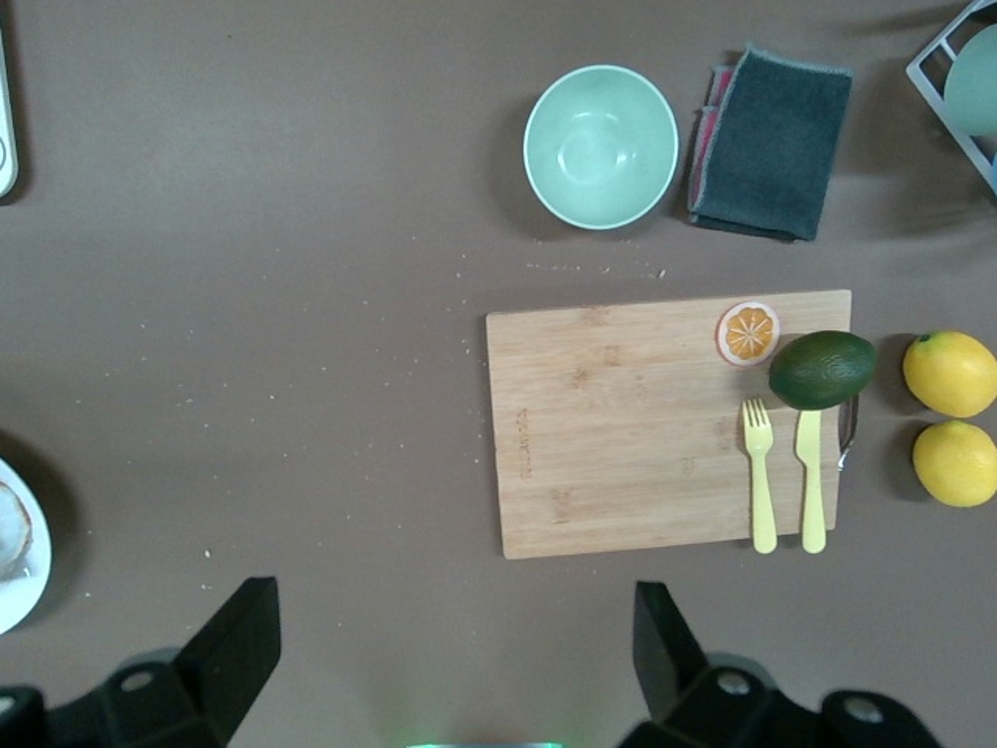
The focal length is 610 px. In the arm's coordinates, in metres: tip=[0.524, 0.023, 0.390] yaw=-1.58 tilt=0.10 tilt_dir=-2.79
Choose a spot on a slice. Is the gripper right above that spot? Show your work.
Slice: at (750, 326)
Going straight down, the gripper lands at: (471, 354)
Gap right in the image ≈ 0.249 m
Gap up in the image ≈ 0.024 m
Image right, in the arm's axes = (cos(yaw), sin(yaw)) = (cos(-1.58), sin(-1.58)) = (-0.009, -1.000)
Image up, in the arm's axes = (-sin(yaw), cos(yaw)) = (1.000, -0.009)
Move = gap right × image right + gap up × image up = 0.249 × (-0.009, -1.000) + 0.024 × (1.000, -0.009) = (0.022, -0.249) m
Target = tip + move = (0.524, 0.023) + (0.022, -0.249) = (0.546, -0.226) m
Distance to move = √(0.022² + (-0.249)²) = 0.250 m
Lined up (within 0.02 m)? 0.250 ≥ 0.02, so no
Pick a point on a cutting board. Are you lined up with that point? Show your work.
Cutting board: at (620, 455)
Going straight down, the gripper lands at: (471, 354)
Gap right in the image ≈ 0.137 m
Gap up in the image ≈ -0.096 m
Image right, in the arm's axes = (cos(yaw), sin(yaw)) = (cos(-1.58), sin(-1.58)) = (-0.009, -1.000)
Image up, in the arm's axes = (-sin(yaw), cos(yaw)) = (1.000, -0.009)
Move = gap right × image right + gap up × image up = 0.137 × (-0.009, -1.000) + (-0.096) × (1.000, -0.009) = (-0.097, -0.136) m
Target = tip + move = (0.524, 0.023) + (-0.097, -0.136) = (0.427, -0.113) m
Distance to move = √((-0.097)² + (-0.136)²) = 0.167 m
Lined up (within 0.02 m)? 0.167 ≥ 0.02, so no
